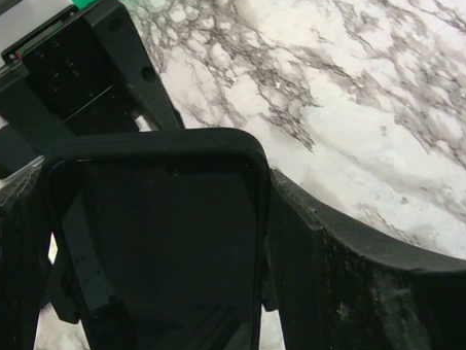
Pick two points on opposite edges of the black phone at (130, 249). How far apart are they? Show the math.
True size: about 7.0 cm
Edge pixels: (59, 249), (262, 249)
Size in pixels = 262 - 59 = 203 px
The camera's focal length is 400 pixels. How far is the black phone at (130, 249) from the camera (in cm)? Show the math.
Distance = focal length * true size / size in pixels = 400 * 7.0 / 203 = 13.8 cm
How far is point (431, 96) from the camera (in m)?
0.455
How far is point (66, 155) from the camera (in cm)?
12.5
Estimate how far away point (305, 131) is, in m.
0.460
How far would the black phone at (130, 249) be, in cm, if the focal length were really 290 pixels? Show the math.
Distance = focal length * true size / size in pixels = 290 * 7.0 / 203 = 10.0 cm
